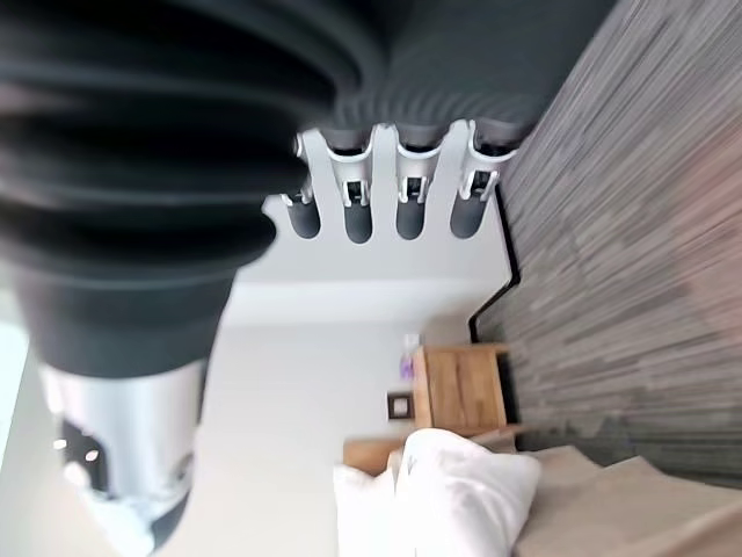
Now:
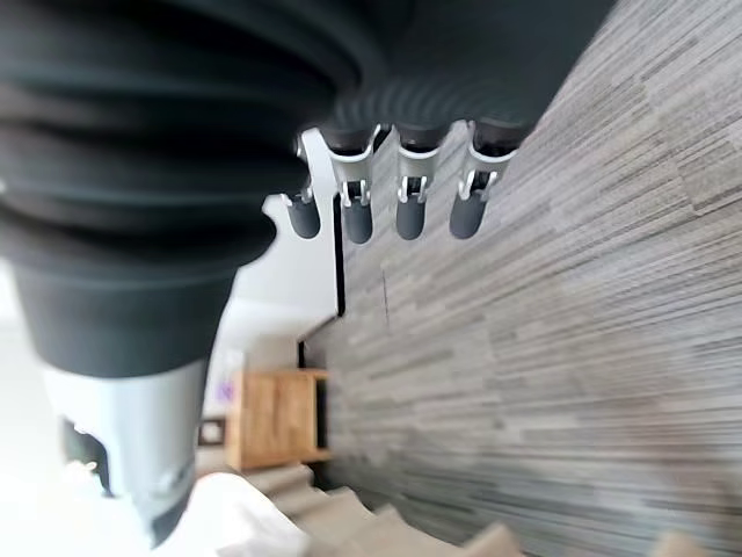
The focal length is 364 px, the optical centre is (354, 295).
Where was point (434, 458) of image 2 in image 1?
[678, 420]
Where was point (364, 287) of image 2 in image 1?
[543, 244]
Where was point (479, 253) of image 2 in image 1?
[709, 157]
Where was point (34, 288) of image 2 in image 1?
on the gripper
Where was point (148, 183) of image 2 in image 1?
on the gripper
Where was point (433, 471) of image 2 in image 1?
[678, 436]
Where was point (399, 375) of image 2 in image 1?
[609, 330]
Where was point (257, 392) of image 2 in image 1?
[438, 367]
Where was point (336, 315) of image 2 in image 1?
[510, 284]
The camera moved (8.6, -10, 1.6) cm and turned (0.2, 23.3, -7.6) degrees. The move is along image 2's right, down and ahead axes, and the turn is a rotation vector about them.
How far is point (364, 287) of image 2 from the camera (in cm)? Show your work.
Same point in image 1: (543, 244)
Lens distortion: small
With the camera's turn undone = (543, 244) rotated by (-0.2, -23.3, 7.6) degrees = (385, 264)
Disparity in y = 264 - 287 = -23 px
Pixels from centre = 264 - 295 = -31 px
Depth = (focal length * move down - pixels from centre * move ahead) / disparity = (364 * (-10) - (-31) * 1.6) / (-23) = (-3640 - (-49.6)) / (-23) = -3590.4 / (-23) = 156.1 cm
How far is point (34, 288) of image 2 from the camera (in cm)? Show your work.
Same point in image 1: it moves with the camera, so can't triangulate
Depth: about 7.1 cm
